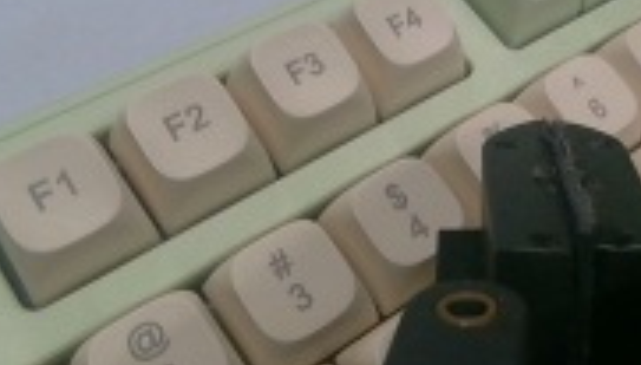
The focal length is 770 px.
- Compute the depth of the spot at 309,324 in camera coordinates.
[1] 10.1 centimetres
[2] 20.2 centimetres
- 1
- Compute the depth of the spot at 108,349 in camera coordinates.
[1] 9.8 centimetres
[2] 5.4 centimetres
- 1
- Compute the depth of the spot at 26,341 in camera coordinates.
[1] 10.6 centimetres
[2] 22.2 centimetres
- 1
